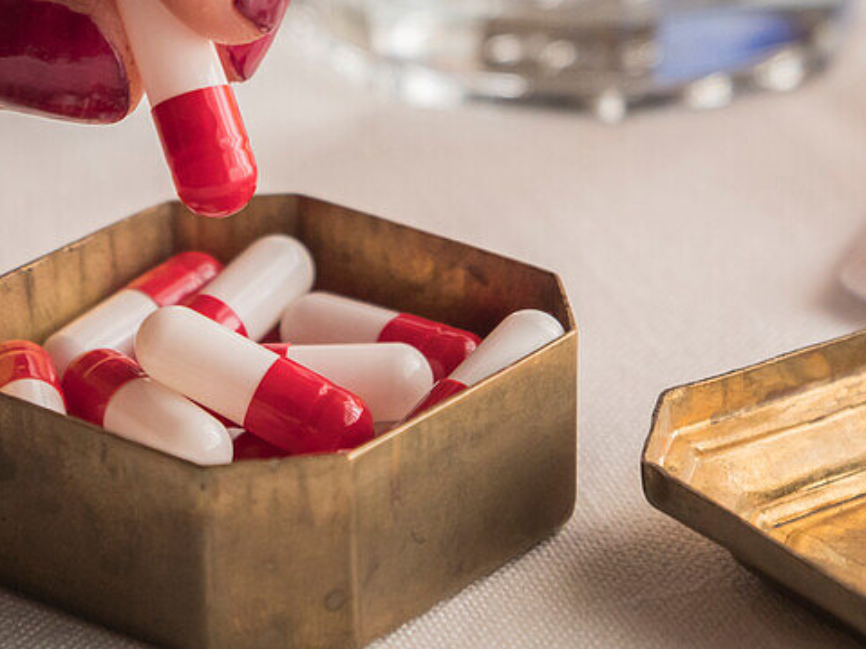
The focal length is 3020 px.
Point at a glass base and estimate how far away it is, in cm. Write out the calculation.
Position in the image: (572, 20)
Edges: (310, 13), (837, 29)
Apparent size = √((837 - 310)² + (29 - 13)²) = 527 px
True size ≈ 5.0 cm
Distance = focal length · true size / apparent size = 3020 · 5.0 / 527 = 28.7 cm
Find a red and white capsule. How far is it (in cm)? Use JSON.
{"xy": [188, 102], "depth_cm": 20.5}
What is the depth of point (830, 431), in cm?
21.6
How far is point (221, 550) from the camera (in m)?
0.194
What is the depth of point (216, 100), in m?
0.205
